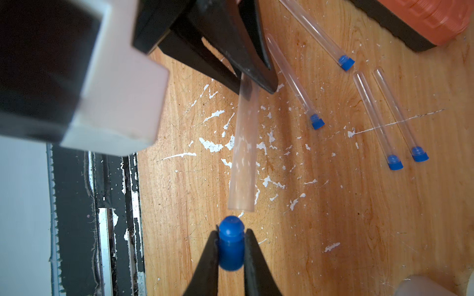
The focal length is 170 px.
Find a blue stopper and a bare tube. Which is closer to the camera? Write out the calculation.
Blue stopper: at (231, 227), depth ≈ 8.6 cm
Bare tube: at (394, 162), depth ≈ 26.6 cm
Compare the depths: 8.6 < 26.6
Closer: blue stopper
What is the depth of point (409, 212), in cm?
27.8
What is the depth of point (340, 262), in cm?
26.8
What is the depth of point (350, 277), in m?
0.268
